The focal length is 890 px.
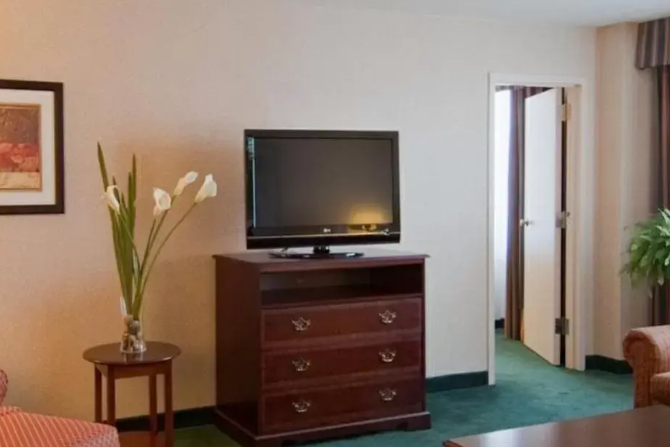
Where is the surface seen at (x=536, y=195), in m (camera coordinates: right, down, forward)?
(1.47, -0.20, 6.53)

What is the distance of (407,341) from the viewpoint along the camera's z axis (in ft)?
15.2

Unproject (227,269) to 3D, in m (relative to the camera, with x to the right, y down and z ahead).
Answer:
(-0.55, 0.24, 4.57)

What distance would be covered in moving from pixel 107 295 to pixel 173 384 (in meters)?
0.60

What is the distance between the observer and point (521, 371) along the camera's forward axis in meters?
6.04

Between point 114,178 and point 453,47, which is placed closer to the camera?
point 114,178

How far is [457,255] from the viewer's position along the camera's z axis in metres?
5.54

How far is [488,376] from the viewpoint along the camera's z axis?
223 inches

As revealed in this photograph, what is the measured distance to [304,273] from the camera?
4874 mm

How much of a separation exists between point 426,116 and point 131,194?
2060 millimetres

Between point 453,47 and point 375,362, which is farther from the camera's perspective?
point 453,47

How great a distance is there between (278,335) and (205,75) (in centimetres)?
146

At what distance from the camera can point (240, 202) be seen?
4827mm

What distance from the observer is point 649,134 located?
5969 millimetres

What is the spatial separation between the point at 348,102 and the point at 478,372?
191 centimetres

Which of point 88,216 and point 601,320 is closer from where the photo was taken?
point 88,216

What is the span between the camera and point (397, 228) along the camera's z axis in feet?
16.0

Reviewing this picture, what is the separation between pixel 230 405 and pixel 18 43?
6.77 feet

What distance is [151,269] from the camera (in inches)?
178

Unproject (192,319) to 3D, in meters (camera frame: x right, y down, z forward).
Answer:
(-0.75, 0.51, 4.70)

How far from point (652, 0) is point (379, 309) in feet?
7.69
